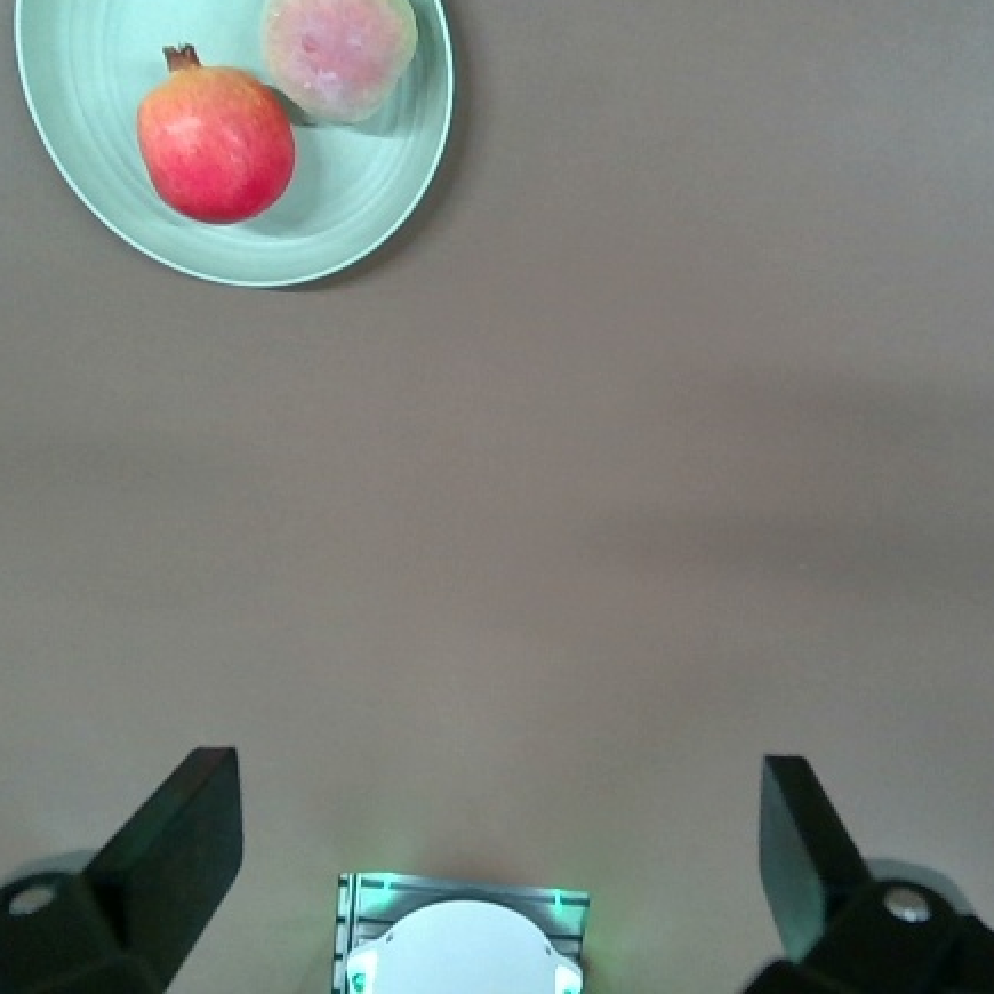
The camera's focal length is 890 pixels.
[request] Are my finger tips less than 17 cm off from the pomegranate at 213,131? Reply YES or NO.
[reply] NO
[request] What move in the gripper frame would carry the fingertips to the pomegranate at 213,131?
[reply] left: 14.2 cm, up: 17.2 cm, forward: 24.3 cm
